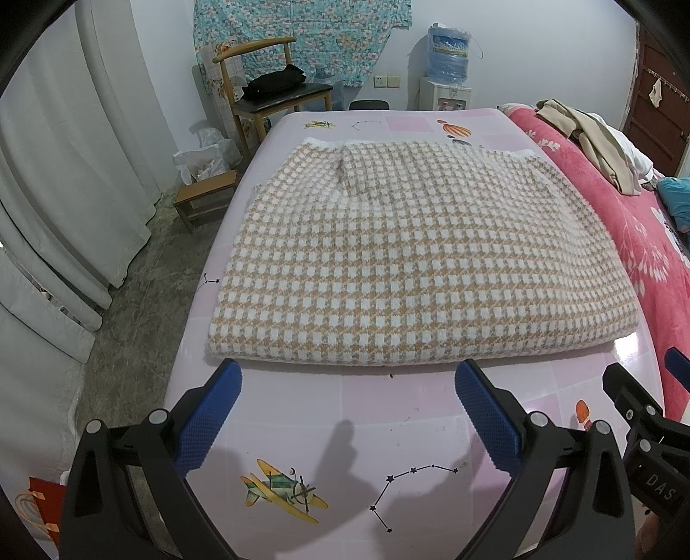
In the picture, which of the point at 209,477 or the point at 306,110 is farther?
the point at 306,110

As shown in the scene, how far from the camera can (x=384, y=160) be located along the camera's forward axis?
262 mm

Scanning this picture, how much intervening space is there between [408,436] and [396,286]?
0.110 metres

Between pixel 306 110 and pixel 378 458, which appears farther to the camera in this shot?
pixel 306 110

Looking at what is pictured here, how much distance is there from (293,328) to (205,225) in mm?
1092

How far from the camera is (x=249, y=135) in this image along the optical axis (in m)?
1.324

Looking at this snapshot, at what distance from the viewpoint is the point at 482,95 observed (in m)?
1.207

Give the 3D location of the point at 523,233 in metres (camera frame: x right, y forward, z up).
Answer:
(0.158, 0.192, 0.050)

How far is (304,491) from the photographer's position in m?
0.149

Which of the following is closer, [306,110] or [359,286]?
[359,286]

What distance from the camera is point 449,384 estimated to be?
18.2 cm

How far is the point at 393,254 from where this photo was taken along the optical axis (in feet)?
0.642

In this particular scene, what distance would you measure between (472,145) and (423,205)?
1.072 ft

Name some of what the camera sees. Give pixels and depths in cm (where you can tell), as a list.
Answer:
- wooden chair (278,99): 86.9 cm
- small stool (207,187): 92.4 cm
- pink table (328,431): 17.2 cm
- water dispenser (446,73)
- tan-and-white checked knit garment (414,254): 19.4 cm

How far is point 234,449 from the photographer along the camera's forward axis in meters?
0.168

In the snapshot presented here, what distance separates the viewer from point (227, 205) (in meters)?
1.007

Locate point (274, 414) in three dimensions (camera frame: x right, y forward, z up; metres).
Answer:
(-0.054, 0.182, -0.096)

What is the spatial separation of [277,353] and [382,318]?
0.253ft
